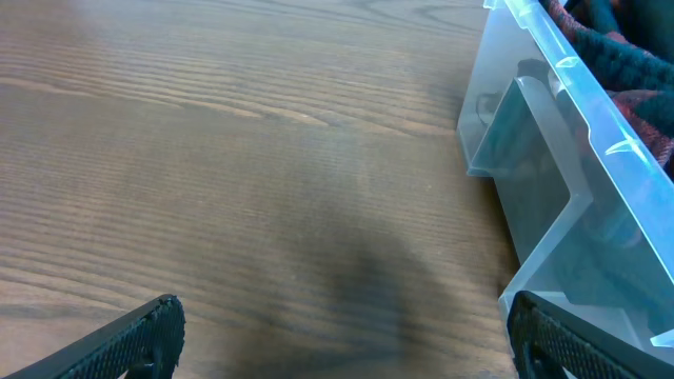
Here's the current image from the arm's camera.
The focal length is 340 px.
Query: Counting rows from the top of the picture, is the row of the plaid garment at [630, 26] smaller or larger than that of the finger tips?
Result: smaller
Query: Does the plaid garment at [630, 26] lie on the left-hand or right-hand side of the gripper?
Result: right
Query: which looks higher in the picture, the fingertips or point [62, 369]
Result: the fingertips
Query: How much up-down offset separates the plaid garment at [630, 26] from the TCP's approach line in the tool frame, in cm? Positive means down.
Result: -7.1
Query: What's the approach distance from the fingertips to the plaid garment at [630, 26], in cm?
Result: 11.7
